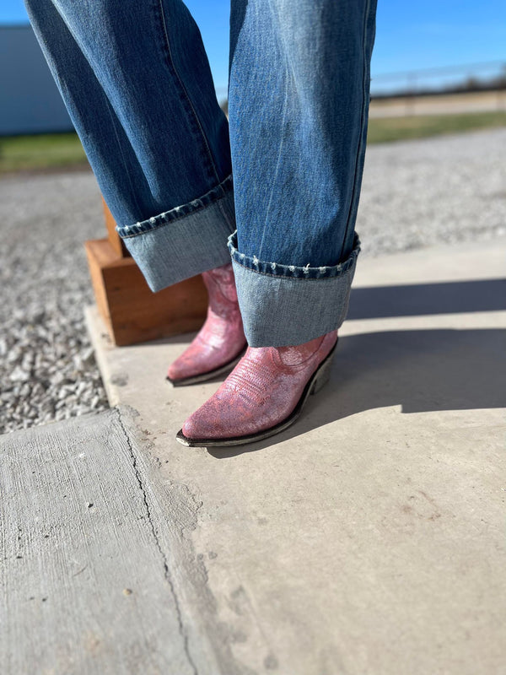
How far into the scene is the boot heel at pixel (322,375), counting from the camera?
=> About 1.30 metres.
Checking: how far is the pink cowboy boot at pixel (261,393) from the cuffed jean hem at pixel (291,297)?
=> The distance is about 0.17 metres.
Calculate the distance from the boot heel at pixel (322,375) to the point at (362,499).
=> My estimate is 0.29 metres.
Which one's nearer, the point at (440,350) or the cuffed jean hem at pixel (291,297)?
=> The closer one is the cuffed jean hem at pixel (291,297).
Please compute the straight-line distance between the point at (27,407) and the point at (440,350).
=> I get 0.77 metres.
